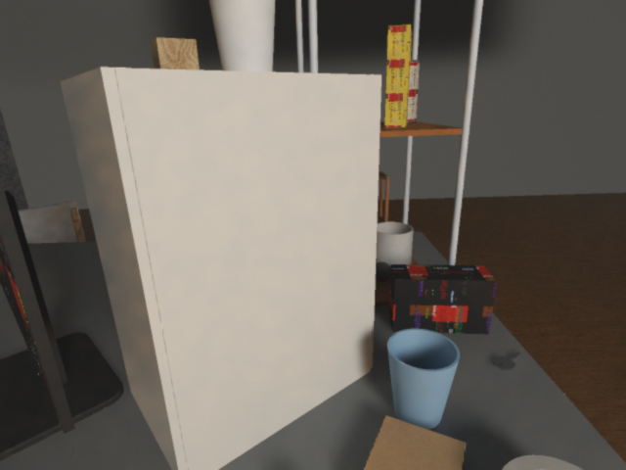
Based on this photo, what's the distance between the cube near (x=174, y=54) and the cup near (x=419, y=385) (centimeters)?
45.2 cm.
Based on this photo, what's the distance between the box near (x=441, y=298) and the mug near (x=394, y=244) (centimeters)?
21.6 cm.
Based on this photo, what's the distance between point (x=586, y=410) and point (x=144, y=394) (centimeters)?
185.5 cm.
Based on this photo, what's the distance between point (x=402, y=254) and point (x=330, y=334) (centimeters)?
39.9 cm.
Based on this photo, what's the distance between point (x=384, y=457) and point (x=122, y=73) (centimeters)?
42.5 cm.
